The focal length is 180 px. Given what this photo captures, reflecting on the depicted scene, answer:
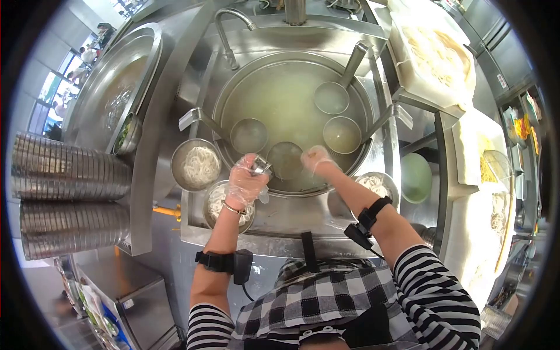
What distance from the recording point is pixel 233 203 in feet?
1.046

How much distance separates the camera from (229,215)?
0.317 m

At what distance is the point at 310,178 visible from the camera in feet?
1.462

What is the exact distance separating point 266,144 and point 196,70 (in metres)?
0.802

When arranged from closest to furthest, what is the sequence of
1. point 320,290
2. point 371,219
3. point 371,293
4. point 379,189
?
point 371,293 < point 320,290 < point 371,219 < point 379,189

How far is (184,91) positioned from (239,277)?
947mm

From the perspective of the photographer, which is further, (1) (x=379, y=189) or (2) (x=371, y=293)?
(1) (x=379, y=189)

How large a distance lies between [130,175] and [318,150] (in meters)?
0.615

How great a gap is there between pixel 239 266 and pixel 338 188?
0.264 m

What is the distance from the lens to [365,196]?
324 millimetres

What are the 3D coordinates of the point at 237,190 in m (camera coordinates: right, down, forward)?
(-0.077, 0.026, 0.317)

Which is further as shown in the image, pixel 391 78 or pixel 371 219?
pixel 391 78

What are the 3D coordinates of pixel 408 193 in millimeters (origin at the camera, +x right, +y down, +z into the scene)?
(962, 132, 1093)

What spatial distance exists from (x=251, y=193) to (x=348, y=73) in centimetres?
46.9

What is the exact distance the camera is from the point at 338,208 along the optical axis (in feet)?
1.663

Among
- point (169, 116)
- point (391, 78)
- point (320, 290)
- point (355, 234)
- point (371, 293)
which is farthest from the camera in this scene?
point (169, 116)

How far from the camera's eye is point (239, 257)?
11.74 inches

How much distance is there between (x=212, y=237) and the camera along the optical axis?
1.000ft

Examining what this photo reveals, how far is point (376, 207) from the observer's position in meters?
0.295

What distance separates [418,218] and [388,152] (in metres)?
0.934

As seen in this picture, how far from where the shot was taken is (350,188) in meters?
0.359

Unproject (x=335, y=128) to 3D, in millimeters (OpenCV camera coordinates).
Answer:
(191, -161, 584)

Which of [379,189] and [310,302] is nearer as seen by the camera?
[310,302]
